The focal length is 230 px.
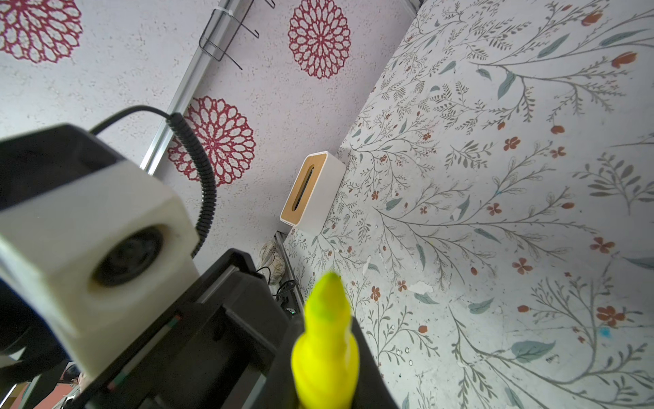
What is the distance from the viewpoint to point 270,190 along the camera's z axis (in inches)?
26.52

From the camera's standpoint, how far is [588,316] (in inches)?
6.85

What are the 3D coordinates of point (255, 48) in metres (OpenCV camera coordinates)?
(-0.166, -0.334, 0.543)

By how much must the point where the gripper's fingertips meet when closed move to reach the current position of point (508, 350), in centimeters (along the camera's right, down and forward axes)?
(16.3, 7.5, 10.6)

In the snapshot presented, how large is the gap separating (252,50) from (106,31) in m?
0.275

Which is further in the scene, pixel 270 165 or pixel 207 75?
pixel 270 165

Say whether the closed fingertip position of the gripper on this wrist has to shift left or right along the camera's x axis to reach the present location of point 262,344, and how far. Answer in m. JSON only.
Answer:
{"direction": "left", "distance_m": 0.026}

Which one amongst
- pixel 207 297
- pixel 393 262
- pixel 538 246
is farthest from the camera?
pixel 393 262

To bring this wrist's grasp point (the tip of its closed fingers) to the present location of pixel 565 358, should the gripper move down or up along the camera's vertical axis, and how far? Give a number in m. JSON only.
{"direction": "down", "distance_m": 0.064}

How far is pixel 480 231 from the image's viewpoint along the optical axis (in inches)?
10.12

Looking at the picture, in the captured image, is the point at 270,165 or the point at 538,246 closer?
the point at 538,246

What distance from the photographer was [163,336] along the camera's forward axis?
0.100m

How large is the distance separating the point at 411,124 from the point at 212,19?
1.503 feet

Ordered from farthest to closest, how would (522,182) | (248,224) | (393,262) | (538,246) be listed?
(248,224)
(393,262)
(522,182)
(538,246)

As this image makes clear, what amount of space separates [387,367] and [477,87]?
15.14 inches

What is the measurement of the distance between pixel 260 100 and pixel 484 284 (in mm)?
575

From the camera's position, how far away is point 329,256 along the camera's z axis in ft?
1.499

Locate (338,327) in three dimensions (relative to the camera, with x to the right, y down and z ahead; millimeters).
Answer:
(4, 33, 62)

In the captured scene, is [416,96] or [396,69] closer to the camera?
[416,96]

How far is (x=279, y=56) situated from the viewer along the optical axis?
1.859 ft

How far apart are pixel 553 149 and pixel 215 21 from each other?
0.607 metres

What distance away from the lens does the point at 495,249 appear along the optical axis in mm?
239

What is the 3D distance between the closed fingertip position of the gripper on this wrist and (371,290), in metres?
0.271

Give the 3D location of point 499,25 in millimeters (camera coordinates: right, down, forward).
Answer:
(272, -252, 354)

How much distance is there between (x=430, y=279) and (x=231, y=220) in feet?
1.814

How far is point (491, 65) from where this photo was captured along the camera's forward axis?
0.337 m

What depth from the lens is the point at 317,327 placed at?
0.062m
